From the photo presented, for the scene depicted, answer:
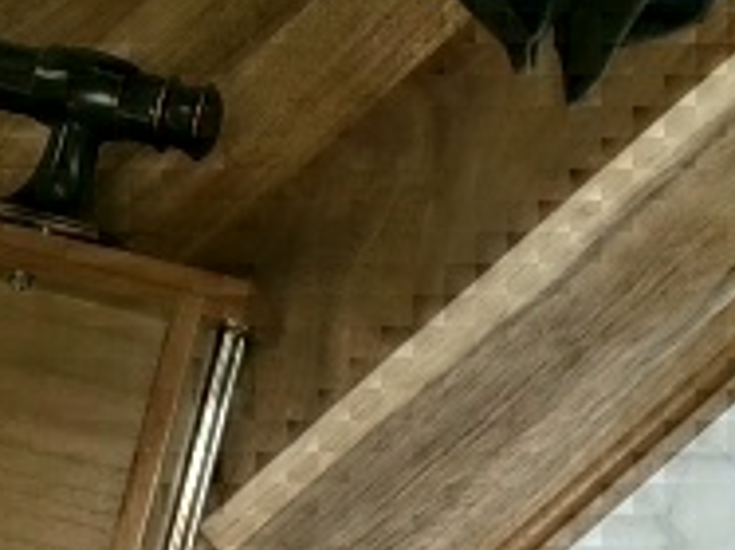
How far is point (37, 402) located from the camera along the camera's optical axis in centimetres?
41.1

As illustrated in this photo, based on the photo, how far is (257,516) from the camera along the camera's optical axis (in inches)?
16.63

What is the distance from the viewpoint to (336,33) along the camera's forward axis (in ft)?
1.458

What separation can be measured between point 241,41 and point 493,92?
0.094 meters

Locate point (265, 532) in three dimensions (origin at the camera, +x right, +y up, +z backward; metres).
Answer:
(-0.036, -0.090, -0.421)

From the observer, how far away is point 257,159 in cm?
43.9

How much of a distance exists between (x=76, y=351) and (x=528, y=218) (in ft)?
0.541

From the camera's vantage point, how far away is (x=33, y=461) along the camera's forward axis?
40.9 cm

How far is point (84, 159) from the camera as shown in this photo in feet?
1.216

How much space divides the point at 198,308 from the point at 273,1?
0.159m

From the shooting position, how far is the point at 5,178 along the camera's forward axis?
0.442m

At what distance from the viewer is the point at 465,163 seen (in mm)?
436

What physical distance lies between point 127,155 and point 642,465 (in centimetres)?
21.4

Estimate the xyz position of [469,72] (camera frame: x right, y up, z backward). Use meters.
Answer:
(0.037, 0.073, -0.440)
